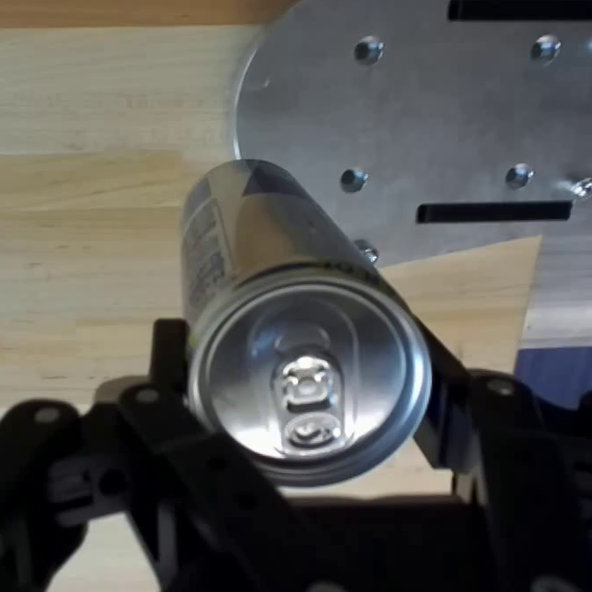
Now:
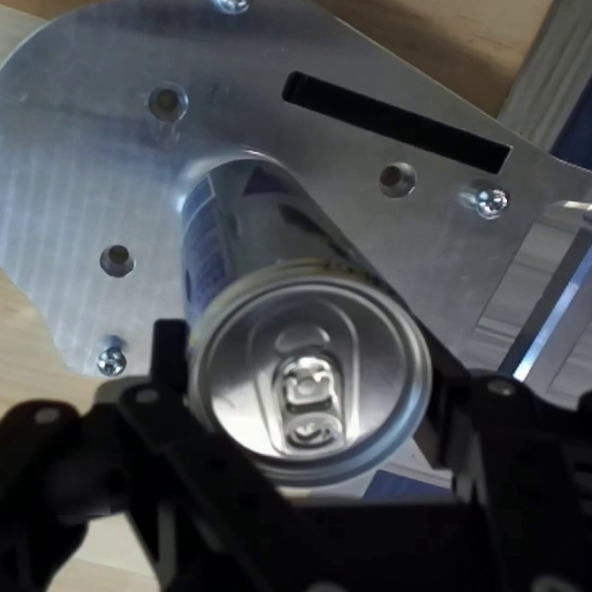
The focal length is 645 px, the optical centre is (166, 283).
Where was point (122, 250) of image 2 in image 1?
[351, 173]
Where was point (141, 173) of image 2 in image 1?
[358, 109]
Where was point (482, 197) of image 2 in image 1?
out of view
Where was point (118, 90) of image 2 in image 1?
[330, 55]
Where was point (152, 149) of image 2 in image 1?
[361, 89]
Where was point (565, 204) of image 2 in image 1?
out of view
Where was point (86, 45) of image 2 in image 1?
[301, 31]
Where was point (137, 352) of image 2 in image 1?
[381, 244]
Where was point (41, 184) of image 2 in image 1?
[288, 141]
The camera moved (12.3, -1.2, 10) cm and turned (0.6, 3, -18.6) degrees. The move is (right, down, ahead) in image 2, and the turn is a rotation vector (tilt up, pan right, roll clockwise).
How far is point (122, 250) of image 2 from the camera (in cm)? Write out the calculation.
Same point in image 1: (351, 173)
Lens distortion: small
With the camera's turn undone = (351, 173) rotated by (-0.6, -3, 18.6) degrees = (339, 240)
Disparity in x = 339 - 122 = 217 px
Pixels from centre = 339 - 166 = 173 px
Depth = (focal length * move right - pixels from centre * move ahead) / disparity = (645 * 12.3 - 173 * 10) / 217 = (7933.5 - 1730) / 217 = 6203.5 / 217 = 28.6 cm
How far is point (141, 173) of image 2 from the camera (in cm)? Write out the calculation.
Same point in image 1: (358, 109)
Lens distortion: small
With the camera's turn undone = (358, 109) rotated by (-0.6, -3, 18.6) degrees = (365, 182)
Disparity in x = 365 - 141 = 224 px
Pixels from centre = 365 - 166 = 199 px
Depth = (focal length * move right - pixels from centre * move ahead) / disparity = (645 * 12.3 - 199 * 10) / 224 = (7933.5 - 1990) / 224 = 5943.5 / 224 = 26.5 cm
